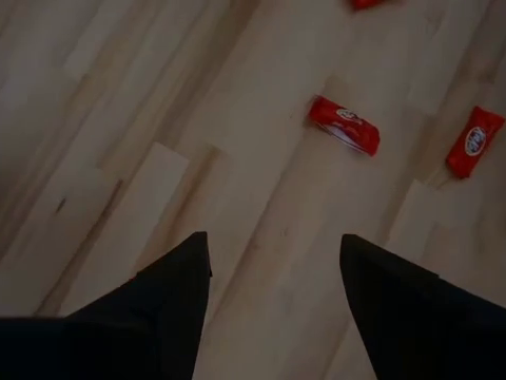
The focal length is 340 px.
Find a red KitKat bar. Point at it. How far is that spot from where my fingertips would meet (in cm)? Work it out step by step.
Where the fingertips would meet: at (280, 253), depth ≈ 11.0 cm
Red KitKat bar: at (484, 125), depth ≈ 40.2 cm
Forward = object depth − fingertip depth = 40.2 − 11.0 = 29.2 cm
Right of the fingertips ≈ 27.0 cm
Down from the fingertips ≈ -10.0 cm
Total distance = √(forward² + right² + down²) = √(29.2² + 27.0² + (-10.0)²) = 41.0 cm
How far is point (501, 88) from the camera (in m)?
0.423
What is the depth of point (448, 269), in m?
0.390
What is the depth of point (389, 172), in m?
0.390
